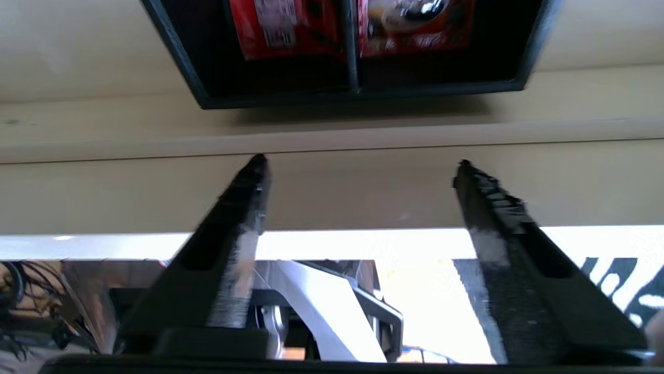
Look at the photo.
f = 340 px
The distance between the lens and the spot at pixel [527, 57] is 155mm.
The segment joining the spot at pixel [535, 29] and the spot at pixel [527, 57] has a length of 12mm.
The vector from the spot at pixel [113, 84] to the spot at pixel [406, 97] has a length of 200mm.
